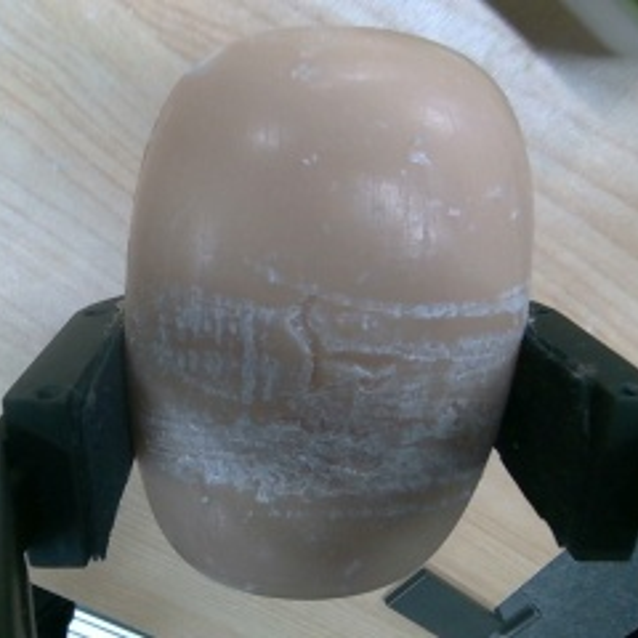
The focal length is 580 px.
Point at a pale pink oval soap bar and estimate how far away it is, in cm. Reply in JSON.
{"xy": [328, 269], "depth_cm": 6.7}
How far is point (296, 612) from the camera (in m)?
0.212
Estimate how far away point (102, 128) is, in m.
0.140
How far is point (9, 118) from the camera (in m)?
0.138
